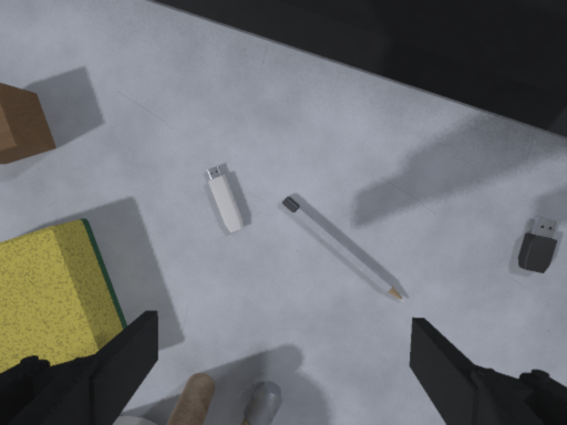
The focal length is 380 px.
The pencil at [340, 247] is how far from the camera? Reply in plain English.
Its depth is about 24.9 centimetres.
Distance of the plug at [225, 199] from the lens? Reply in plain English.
About 24.6 centimetres from the camera.
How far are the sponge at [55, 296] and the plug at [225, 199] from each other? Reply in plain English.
Close to 11.5 centimetres.
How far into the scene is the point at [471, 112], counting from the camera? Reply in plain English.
I'd estimate 24.4 centimetres.
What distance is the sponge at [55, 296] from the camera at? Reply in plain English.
The camera is 22.4 centimetres from the sponge at [55, 296].
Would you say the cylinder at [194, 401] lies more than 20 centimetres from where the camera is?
yep
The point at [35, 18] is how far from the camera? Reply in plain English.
Approximately 24.1 centimetres.
